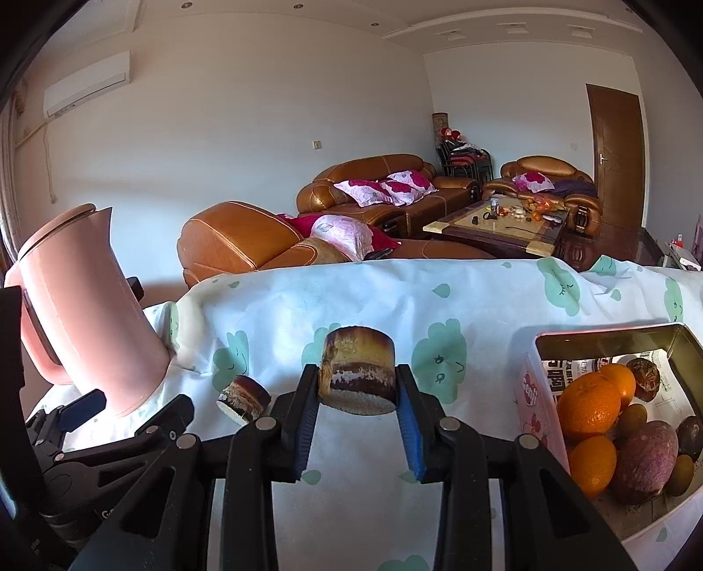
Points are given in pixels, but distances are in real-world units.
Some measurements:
Q1. How far do you reckon the spot at 429,287 is from the spot at 263,422? Round it.
A1. 17 cm

Q2. farther from camera: the spot at 429,287 or the spot at 236,415?
A2. the spot at 429,287

Q3. Could you estimate how far the spot at 263,422 is from the camera? Round it.
A3. 8 cm

Q4. Find the depth of the spot at 306,531. Round it.
A4. 11 cm

Q5. Compute the depth of the spot at 338,419 in camera coordinates. Round it.
A5. 18 cm

